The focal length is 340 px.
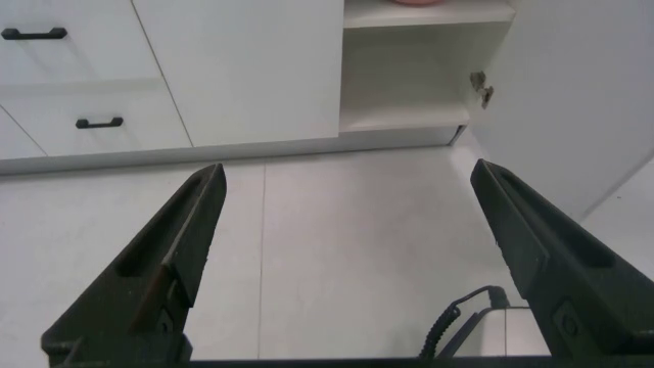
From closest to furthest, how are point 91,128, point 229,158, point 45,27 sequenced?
1. point 45,27
2. point 91,128
3. point 229,158

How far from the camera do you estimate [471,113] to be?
0.908 m

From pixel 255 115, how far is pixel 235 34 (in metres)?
0.199

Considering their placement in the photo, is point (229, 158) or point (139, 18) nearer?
point (139, 18)

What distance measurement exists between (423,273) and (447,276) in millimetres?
53

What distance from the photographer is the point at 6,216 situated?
0.836 metres

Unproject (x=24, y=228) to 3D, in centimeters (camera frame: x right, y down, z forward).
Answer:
(-75.6, 10.0, 81.7)

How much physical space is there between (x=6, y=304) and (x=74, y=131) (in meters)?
0.400

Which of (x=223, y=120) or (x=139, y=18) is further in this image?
(x=223, y=120)

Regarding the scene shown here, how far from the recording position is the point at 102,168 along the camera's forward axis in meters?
0.945

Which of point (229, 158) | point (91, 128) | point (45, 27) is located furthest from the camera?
point (229, 158)

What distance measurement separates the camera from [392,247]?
0.799m

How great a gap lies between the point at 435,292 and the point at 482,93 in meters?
0.502

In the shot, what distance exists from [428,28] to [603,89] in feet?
2.099

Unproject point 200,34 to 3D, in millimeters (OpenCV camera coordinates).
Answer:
(-245, -296, 638)

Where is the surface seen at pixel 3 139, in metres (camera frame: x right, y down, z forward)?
(-0.773, -0.116, 0.784)

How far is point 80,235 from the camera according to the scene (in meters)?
0.809

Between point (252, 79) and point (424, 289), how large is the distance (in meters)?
0.595

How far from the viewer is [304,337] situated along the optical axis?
0.672 meters

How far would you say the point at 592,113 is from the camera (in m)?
0.575

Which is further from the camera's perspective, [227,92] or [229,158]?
[229,158]

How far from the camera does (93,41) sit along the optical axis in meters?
0.624

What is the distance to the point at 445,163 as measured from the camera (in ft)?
3.200
